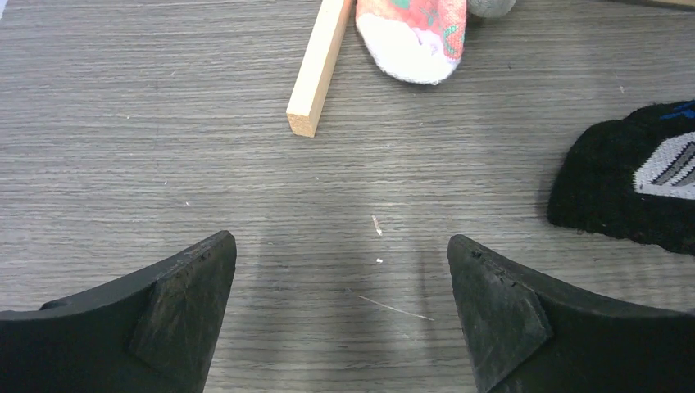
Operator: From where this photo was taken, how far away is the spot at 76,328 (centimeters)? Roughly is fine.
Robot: 6
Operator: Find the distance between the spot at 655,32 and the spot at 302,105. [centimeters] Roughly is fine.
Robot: 22
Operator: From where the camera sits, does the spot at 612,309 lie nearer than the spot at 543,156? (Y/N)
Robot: Y
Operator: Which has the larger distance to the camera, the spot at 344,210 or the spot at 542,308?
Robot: spot at 344,210
